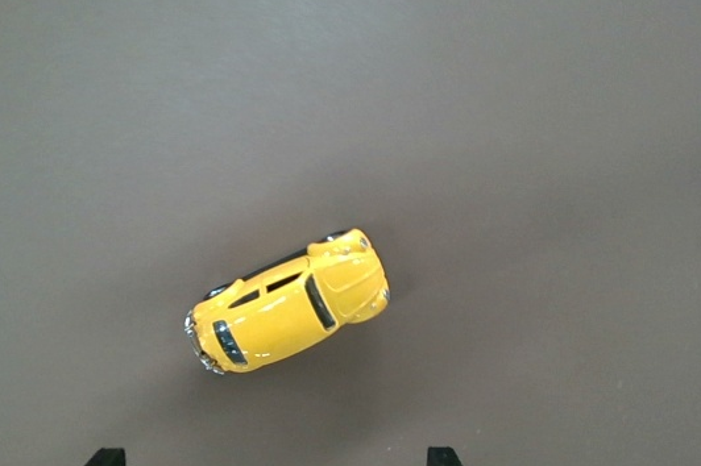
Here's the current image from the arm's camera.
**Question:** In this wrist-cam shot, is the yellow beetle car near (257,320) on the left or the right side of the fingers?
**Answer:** left

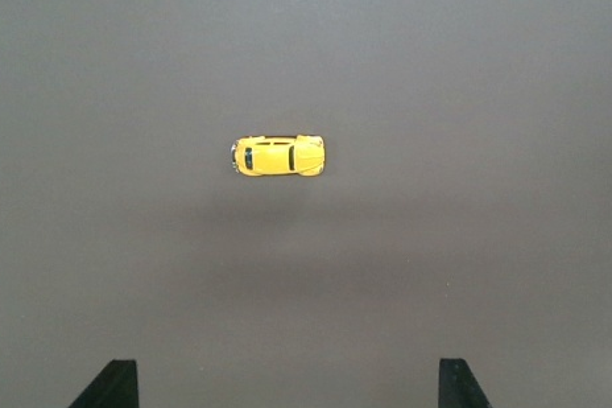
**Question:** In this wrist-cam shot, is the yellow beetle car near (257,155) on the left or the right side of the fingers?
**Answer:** left

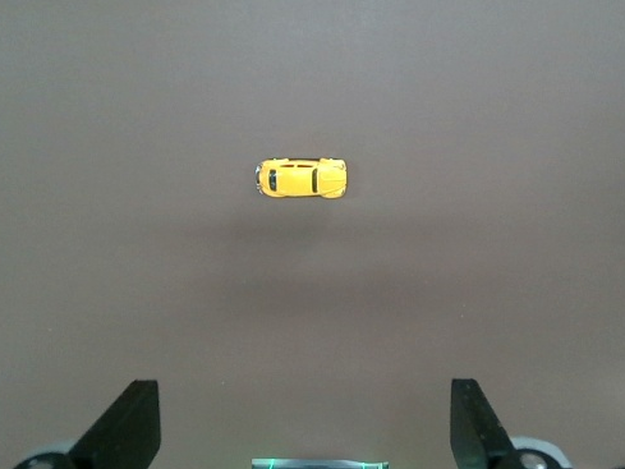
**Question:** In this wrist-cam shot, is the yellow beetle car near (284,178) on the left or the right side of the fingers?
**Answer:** left

